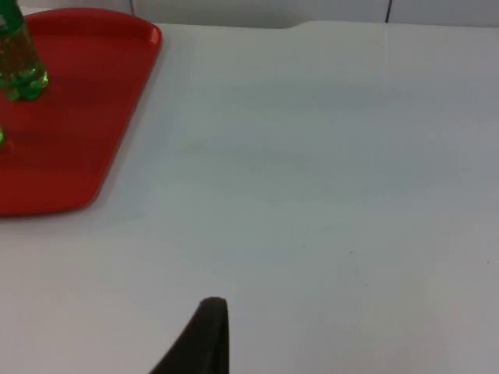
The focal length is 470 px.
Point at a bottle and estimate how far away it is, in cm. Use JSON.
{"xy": [23, 73], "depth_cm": 60.1}
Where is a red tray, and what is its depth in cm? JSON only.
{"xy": [97, 52], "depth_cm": 69.1}
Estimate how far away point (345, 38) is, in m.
0.695
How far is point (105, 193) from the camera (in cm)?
51.8
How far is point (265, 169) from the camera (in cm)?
53.2
